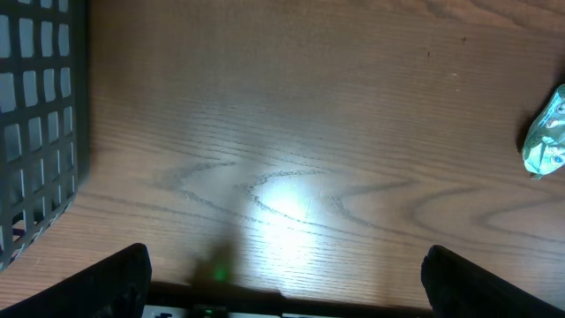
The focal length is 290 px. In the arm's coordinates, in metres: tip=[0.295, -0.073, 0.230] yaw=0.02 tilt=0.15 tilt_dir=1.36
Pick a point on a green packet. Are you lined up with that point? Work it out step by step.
Green packet: pixel (544, 145)
Going straight down, the gripper lands at: (276, 123)
Offset right in the image ≈ 0.283 m
Offset up in the image ≈ -0.015 m
Image right, in the arm's axes = (cos(yaw), sin(yaw)) = (cos(0.02), sin(0.02)) = (1.000, 0.020)
Image up, in the arm's axes = (-sin(yaw), cos(yaw)) = (-0.020, 1.000)
Move = offset right × image right + offset up × image up = 0.283 × (1.000, 0.020) + (-0.015) × (-0.020, 1.000) = (0.283, -0.009) m
Target = tip + move = (0.295, -0.073) + (0.283, -0.009) = (0.578, -0.082) m
Distance to move = √(0.283² + (-0.009)²) = 0.283 m
Lined up (within 0.02 m)? 0.283 ≥ 0.02, so no
